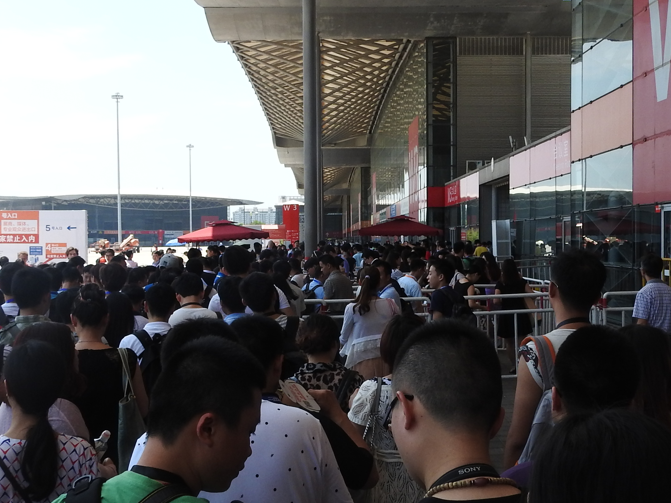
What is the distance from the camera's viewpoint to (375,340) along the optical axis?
6366 millimetres

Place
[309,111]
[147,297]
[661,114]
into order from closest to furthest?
[147,297] < [661,114] < [309,111]

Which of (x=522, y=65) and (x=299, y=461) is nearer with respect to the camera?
(x=299, y=461)

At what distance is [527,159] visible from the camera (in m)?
27.8

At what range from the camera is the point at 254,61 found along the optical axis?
49.4 meters

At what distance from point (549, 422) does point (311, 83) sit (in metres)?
20.4

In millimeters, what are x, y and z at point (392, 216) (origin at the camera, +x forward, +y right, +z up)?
(58344, 3718, 2248)

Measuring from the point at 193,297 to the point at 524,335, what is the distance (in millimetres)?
7538

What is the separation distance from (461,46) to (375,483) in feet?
132

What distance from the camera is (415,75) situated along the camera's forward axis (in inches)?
1969

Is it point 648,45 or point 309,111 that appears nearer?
point 648,45

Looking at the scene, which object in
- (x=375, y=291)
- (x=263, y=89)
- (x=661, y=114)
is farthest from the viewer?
(x=263, y=89)

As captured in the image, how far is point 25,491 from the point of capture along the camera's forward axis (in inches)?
129

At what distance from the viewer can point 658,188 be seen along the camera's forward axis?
16628 mm

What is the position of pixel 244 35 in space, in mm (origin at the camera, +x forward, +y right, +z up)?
(39151, -3927, 9383)

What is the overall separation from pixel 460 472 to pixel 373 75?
57.1 metres

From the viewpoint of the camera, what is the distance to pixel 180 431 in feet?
7.39

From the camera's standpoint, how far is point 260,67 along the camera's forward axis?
5149cm

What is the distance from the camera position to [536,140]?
2863 centimetres

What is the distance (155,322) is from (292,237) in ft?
153

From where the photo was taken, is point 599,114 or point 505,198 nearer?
point 599,114

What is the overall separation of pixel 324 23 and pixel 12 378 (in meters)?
37.6

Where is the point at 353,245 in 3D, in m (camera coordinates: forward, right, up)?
(35.73, 0.73, 0.24)
